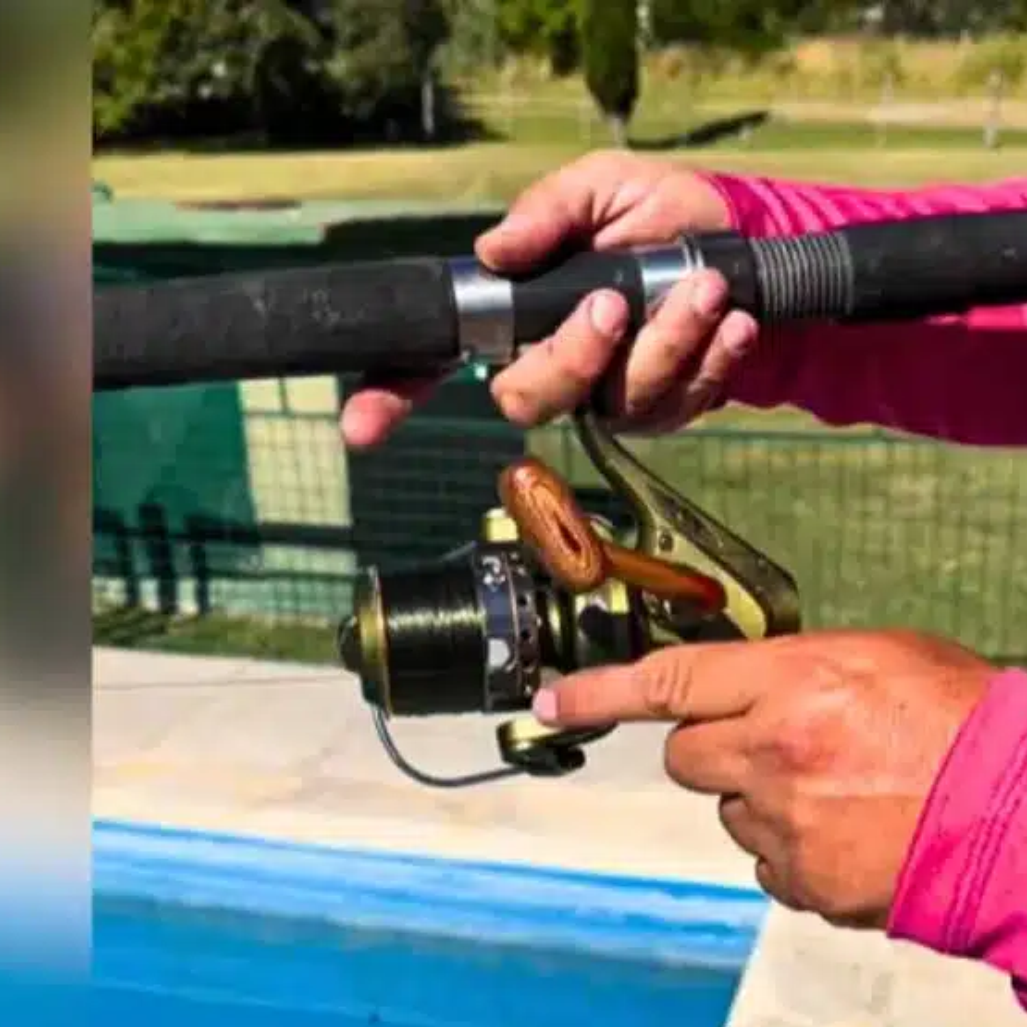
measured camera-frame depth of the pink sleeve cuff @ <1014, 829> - 109.3 cm.
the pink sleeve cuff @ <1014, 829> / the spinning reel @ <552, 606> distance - 23.2 cm.
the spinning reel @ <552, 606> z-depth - 123.9 cm.
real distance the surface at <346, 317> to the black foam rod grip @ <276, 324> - 2.5 cm.
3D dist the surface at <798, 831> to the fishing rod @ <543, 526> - 15.9 cm.
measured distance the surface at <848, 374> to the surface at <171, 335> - 40.7 cm.
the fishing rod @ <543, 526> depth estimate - 122.5 cm.
